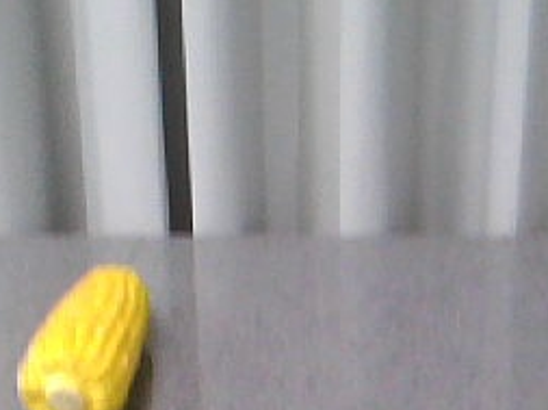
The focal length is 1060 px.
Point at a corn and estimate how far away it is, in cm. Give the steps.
Position in the image: (81, 361)
Edges: (37, 334), (138, 366)
Apparent size = sqrt((138 - 37)**2 + (366 - 334)**2) = 106 px
Actual size ~ 5.1 cm
Depth = focal length * actual size / apparent size = 1060 * 5.1 / 106 = 51.0 cm
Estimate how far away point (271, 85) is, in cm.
80.5
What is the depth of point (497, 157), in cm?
78.6
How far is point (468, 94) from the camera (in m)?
0.787
